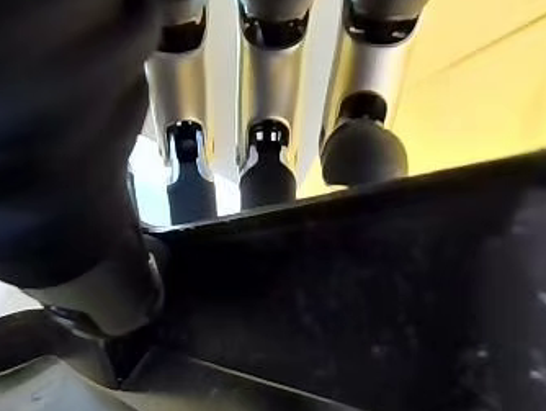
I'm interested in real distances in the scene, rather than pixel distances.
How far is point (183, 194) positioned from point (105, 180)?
0.247ft

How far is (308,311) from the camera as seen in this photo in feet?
0.275

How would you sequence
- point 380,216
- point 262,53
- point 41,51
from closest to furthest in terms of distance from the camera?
point 41,51
point 380,216
point 262,53

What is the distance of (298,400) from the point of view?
89 millimetres

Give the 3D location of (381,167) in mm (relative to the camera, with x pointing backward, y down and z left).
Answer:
(-120, -8, -25)

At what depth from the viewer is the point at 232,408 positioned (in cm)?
9.3

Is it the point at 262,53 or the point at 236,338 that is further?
the point at 262,53

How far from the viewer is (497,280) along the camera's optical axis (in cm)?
6.4

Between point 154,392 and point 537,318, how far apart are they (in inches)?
3.06

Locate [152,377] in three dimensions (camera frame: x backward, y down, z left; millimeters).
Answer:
(-114, 39, 27)

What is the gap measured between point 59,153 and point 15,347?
0.146 m

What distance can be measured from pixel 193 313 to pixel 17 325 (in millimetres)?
108

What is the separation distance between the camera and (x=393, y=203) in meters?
0.072

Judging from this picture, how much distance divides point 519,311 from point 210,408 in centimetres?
5.9

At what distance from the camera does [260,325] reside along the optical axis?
0.093 meters

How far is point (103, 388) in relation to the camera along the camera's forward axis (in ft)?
0.392

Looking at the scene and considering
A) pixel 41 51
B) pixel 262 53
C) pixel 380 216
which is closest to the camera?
pixel 41 51

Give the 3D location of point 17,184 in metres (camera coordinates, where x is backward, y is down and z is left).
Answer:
(-0.060, -0.003, 0.030)

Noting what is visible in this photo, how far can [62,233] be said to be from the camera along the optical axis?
6.9 cm

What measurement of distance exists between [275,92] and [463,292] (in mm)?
96

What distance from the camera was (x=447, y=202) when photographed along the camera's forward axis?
0.222ft

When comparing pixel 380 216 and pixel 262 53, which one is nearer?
pixel 380 216
